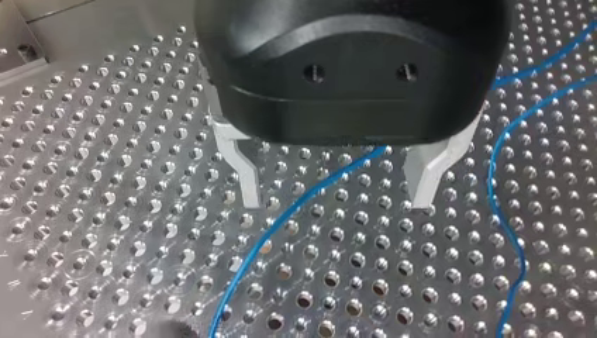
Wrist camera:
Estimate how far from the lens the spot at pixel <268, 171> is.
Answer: That's 11.1 inches.
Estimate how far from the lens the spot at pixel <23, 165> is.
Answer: That's 10.6 inches.
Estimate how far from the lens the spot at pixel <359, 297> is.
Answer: That's 9.6 inches.
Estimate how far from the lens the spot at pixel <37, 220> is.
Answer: That's 9.9 inches.
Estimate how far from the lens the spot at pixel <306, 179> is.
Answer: That's 11.0 inches.
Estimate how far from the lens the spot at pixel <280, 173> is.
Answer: That's 11.1 inches.
